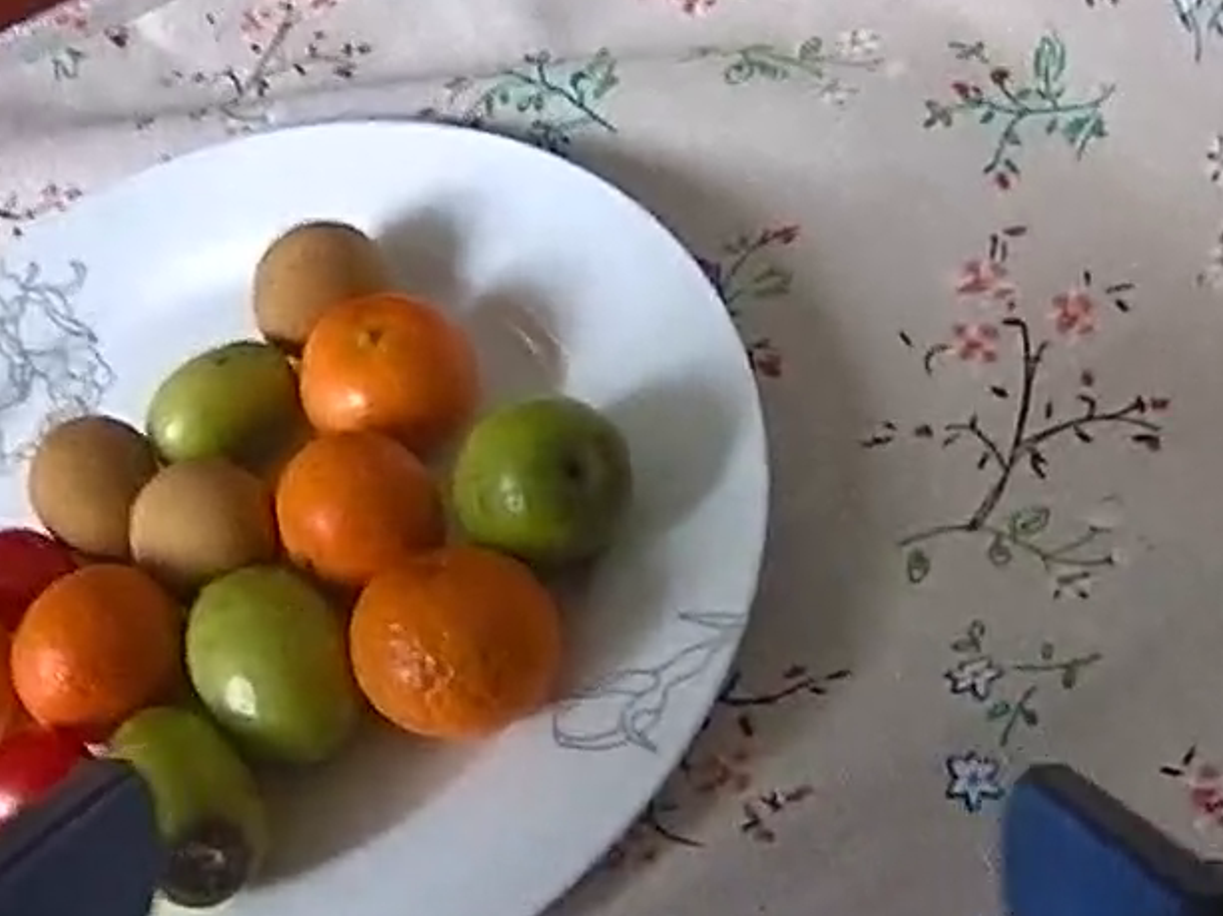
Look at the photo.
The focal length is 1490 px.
Prompt: What's the spatial distance between the green fruit at (272, 673) and the white plate at (415, 853) in cm?
Response: 3.7

Prompt: Give me the depth of the white plate. (in cm)
Response: 23.1

Prompt: What's the green fruit at (272, 673)'s width in cm?
Response: 2.6

Prompt: What is the distance between the camera and the green fruit at (272, 673) in cm?
Response: 23.7

